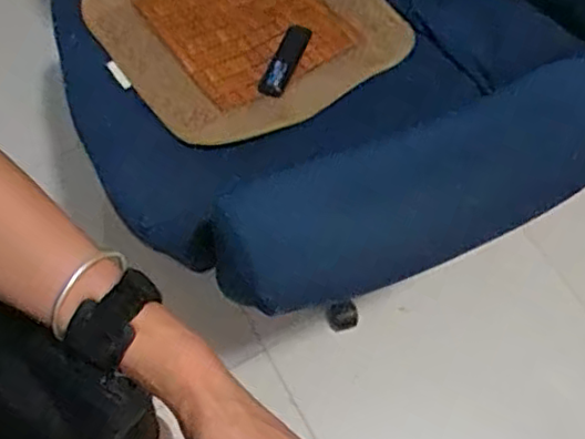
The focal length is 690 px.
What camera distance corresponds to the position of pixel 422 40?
3.338ft

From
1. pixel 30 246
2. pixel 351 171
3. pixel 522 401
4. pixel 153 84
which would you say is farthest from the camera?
pixel 522 401

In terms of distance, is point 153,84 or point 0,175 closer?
point 0,175

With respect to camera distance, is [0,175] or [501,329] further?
[501,329]

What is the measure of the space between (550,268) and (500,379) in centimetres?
24.7

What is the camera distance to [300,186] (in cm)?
86.5

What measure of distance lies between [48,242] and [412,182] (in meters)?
0.525

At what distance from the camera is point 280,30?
1023mm

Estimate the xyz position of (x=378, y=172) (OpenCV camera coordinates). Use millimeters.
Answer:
(105, -58, 844)

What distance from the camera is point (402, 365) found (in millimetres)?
1311

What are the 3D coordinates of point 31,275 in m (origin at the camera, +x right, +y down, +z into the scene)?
(-0.143, 0.031, 0.384)

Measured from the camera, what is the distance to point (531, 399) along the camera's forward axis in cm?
125.3

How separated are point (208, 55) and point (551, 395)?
85.3 cm

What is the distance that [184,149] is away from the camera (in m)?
0.901

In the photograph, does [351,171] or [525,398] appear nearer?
[351,171]

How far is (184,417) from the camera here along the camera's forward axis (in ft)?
1.225

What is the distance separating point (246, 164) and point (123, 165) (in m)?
0.188

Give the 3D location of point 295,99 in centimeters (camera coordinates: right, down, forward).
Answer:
(0.4, -16.0, 92.0)

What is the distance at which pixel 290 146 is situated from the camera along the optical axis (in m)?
0.886

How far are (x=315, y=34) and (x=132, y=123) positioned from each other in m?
0.297

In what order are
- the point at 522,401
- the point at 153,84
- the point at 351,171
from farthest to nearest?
the point at 522,401 > the point at 153,84 > the point at 351,171

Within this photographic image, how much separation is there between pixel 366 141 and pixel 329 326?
554mm

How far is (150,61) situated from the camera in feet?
3.198
